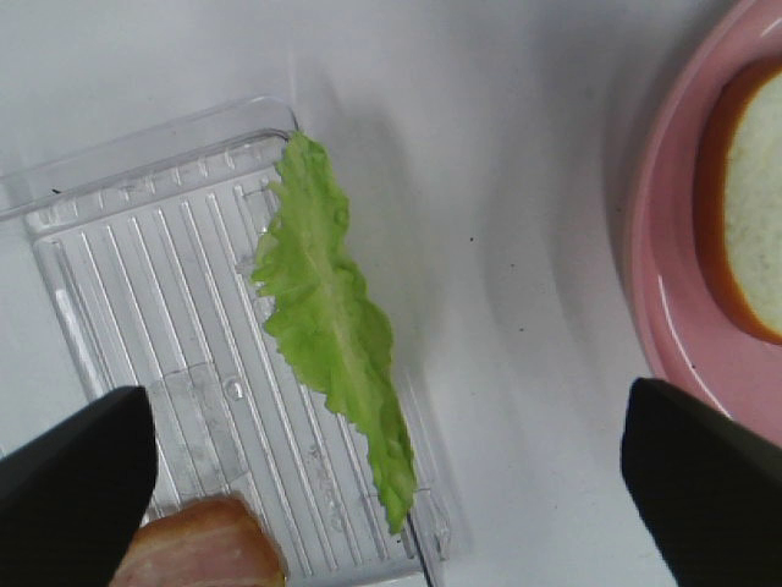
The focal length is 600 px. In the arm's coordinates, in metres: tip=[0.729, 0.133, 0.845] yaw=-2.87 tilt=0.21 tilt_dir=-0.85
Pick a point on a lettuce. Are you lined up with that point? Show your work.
Lettuce: pixel (332, 366)
Going straight down, the gripper lands at: (409, 296)
Error right in the image ≈ -0.027 m
Error up in the image ≈ -0.024 m
Image right, in the arm's axes = (cos(yaw), sin(yaw)) = (cos(-2.87), sin(-2.87)) = (-0.963, -0.268)
Image up, in the arm's axes = (-sin(yaw), cos(yaw)) = (0.268, -0.963)
Move = error right · image right + error up · image up = -0.027 · (-0.963, -0.268) + (-0.024) · (0.268, -0.963) = (0.020, 0.030) m
Goal = tip + move = (0.729, 0.133) + (0.020, 0.030) = (0.749, 0.163) m
Length of the move = √(0.020² + 0.030²) = 0.036 m
Lined up (within 0.02 m)? 0.036 ≥ 0.02, so no
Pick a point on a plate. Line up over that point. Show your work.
Plate: pixel (731, 369)
Going straight down, the gripper lands at: (409, 296)
Error right in the image ≈ 0.116 m
Error up in the image ≈ -0.020 m
Image right, in the arm's axes = (cos(yaw), sin(yaw)) = (cos(-2.87), sin(-2.87)) = (-0.963, -0.268)
Image up, in the arm's axes = (-sin(yaw), cos(yaw)) = (0.268, -0.963)
Move = error right · image right + error up · image up = 0.116 · (-0.963, -0.268) + (-0.020) · (0.268, -0.963) = (-0.117, -0.012) m
Goal = tip + move = (0.729, 0.133) + (-0.117, -0.012) = (0.612, 0.121) m
Length of the move = √((-0.117)² + (-0.012)²) = 0.118 m
Lined up before the move (within 0.02 m)? 0.118 ≥ 0.02, so no
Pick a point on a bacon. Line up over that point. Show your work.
Bacon: pixel (210, 544)
Going straight down, the gripper lands at: (409, 296)
Error right in the image ≈ -0.078 m
Error up in the image ≈ -0.105 m
Image right, in the arm's axes = (cos(yaw), sin(yaw)) = (cos(-2.87), sin(-2.87)) = (-0.963, -0.268)
Image up, in the arm's axes = (-sin(yaw), cos(yaw)) = (0.268, -0.963)
Move = error right · image right + error up · image up = -0.078 · (-0.963, -0.268) + (-0.105) · (0.268, -0.963) = (0.047, 0.122) m
Goal = tip + move = (0.729, 0.133) + (0.047, 0.122) = (0.776, 0.255) m
Length of the move = √(0.047² + 0.122²) = 0.131 m
Lined up before the move (within 0.02 m)? 0.131 ≥ 0.02, so no
